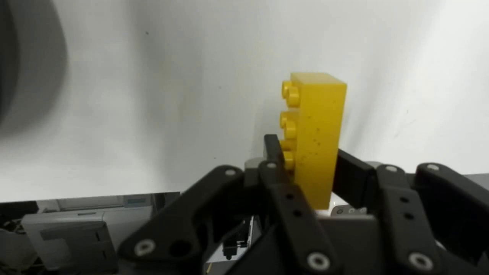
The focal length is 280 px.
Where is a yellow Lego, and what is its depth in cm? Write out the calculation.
Pixel: (319, 141)
Edges: (284, 136), (338, 144)
Size in the image = √((338 - 284)² + (144 - 136)²) = 55 px
True size ≈ 2.5 cm
Distance = focal length · true size / size in the image = 280 · 2.5 / 55 = 12.7 cm
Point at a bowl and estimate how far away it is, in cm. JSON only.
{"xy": [5, 57], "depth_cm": 18.1}
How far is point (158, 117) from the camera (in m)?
0.218
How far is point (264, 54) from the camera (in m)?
0.203
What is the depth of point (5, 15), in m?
0.169
